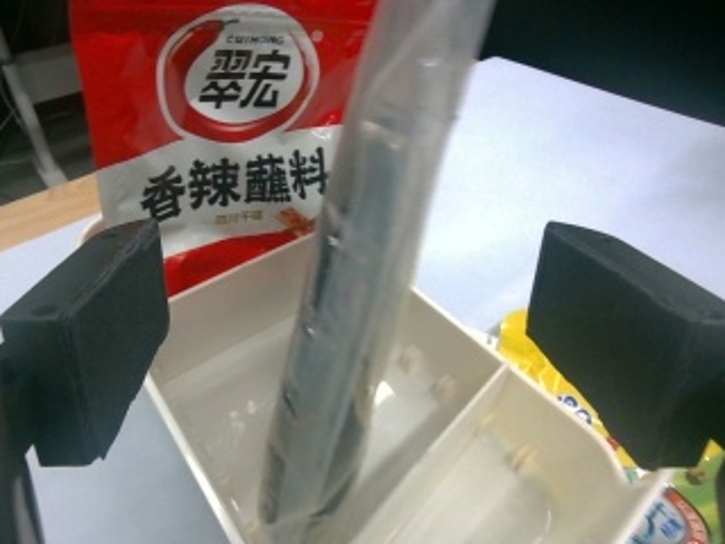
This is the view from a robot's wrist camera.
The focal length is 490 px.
Q1. distance from camera to the spot at pixel (35,73)?
(A) 69.9 centimetres (B) 138.5 centimetres
A1. B

Q2. Which sits further from the lens, the spot at pixel (649,189) or the spot at pixel (152,304)?
(A) the spot at pixel (152,304) (B) the spot at pixel (649,189)
A2. B

Q3. Find the real distance, not the image one, between the spot at pixel (463,202) and the spot at pixel (649,189).
(A) 17.2 centimetres (B) 36.0 centimetres
A3. A

